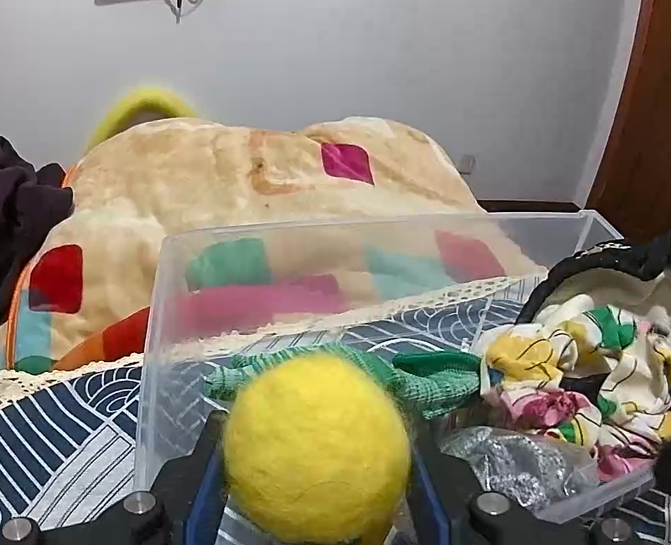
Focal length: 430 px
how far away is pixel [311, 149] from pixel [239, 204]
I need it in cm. 17.0 cm
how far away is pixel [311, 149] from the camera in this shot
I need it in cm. 66.1 cm
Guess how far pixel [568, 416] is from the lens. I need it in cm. 12.8 cm
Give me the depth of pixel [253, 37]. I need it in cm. 120.5 cm
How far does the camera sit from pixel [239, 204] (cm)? 56.1 cm
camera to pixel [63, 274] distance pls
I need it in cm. 43.4 cm
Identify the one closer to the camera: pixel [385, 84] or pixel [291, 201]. pixel [291, 201]
